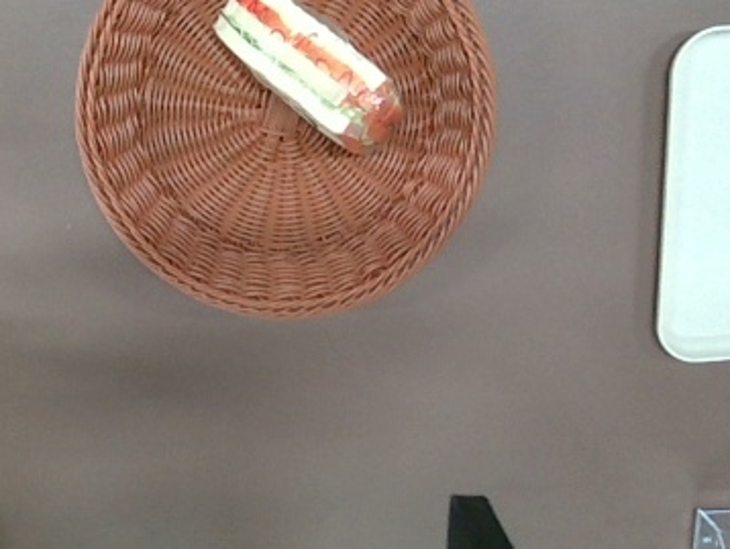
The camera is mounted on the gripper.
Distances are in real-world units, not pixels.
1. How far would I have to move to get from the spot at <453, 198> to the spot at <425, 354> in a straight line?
~14.9 cm
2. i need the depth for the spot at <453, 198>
~57.5 cm
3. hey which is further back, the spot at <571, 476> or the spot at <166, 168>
The spot at <571, 476>
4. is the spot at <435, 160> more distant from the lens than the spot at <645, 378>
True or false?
False
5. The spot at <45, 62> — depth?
~56.9 cm
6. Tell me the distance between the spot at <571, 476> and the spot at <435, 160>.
~30.9 cm
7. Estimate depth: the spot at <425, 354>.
~66.3 cm
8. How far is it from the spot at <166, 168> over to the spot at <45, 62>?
~12.0 cm
